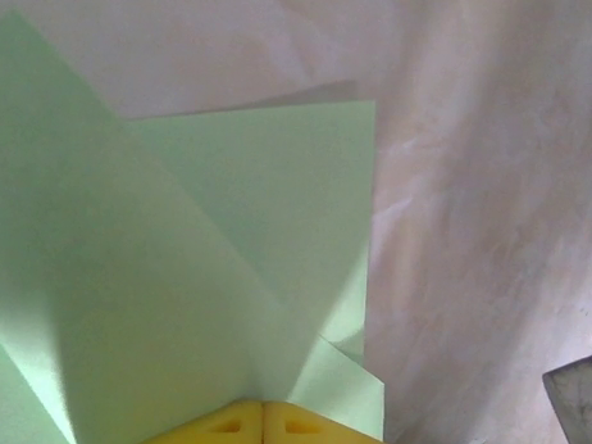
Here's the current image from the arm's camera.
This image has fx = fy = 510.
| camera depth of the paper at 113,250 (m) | 0.066 |
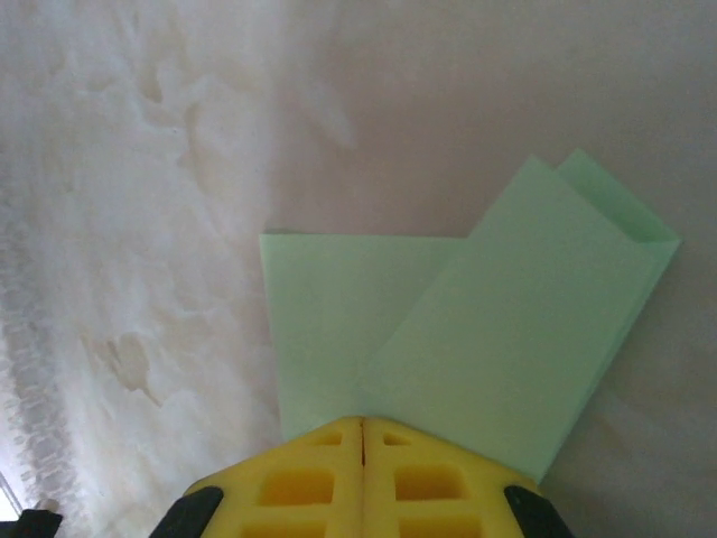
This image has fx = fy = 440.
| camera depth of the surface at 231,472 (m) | 0.068 |
